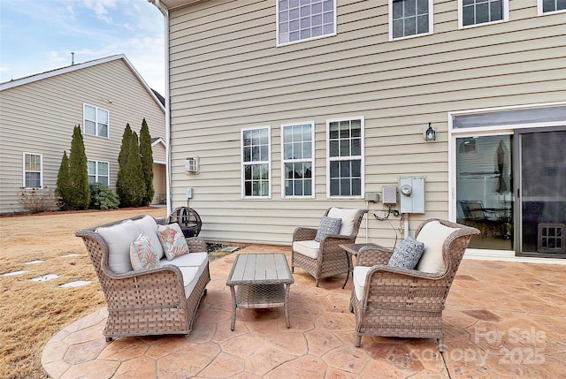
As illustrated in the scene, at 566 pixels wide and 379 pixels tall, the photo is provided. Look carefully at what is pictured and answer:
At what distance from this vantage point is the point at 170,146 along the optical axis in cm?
667

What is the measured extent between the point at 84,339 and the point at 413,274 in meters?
2.61

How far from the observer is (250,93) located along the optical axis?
5977mm

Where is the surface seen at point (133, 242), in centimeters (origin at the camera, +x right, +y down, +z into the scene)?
(-125, 44, 237)

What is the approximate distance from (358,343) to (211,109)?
5549 millimetres

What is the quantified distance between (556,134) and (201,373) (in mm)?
5587

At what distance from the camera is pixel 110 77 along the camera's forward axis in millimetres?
13305

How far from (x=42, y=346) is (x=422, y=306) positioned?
2.89 metres

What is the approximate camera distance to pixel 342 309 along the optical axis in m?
2.79

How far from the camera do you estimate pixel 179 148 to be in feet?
21.8

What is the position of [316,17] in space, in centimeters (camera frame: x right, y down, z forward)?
(64, -332, 546)

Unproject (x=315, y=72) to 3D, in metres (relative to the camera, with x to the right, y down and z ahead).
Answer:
(0.62, -2.25, 5.47)

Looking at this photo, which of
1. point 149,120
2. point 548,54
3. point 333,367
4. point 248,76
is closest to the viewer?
point 333,367

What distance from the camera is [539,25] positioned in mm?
4230

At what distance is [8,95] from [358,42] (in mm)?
12118

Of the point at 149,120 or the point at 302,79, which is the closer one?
the point at 302,79

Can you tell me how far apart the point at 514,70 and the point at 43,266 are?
306 inches

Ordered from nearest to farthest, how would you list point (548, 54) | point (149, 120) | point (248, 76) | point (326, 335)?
point (326, 335) < point (548, 54) < point (248, 76) < point (149, 120)

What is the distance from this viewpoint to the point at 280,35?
18.7 feet

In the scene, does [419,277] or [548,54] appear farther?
[548,54]

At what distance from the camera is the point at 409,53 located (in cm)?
486

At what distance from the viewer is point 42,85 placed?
10891 mm

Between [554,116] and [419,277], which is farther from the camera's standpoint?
[554,116]
